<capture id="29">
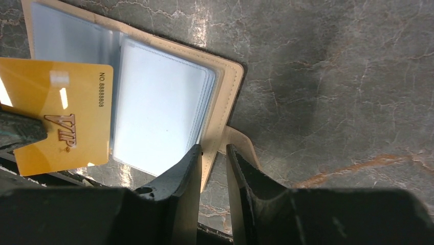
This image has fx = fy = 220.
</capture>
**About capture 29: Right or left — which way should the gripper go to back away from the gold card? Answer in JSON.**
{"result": "right"}

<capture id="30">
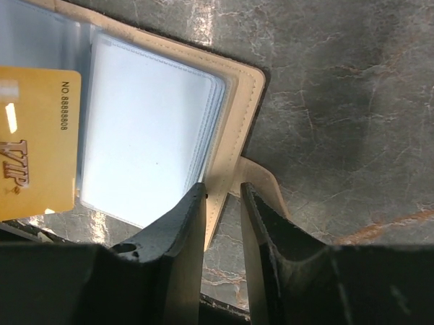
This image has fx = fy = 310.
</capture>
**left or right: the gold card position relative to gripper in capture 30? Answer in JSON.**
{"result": "left"}

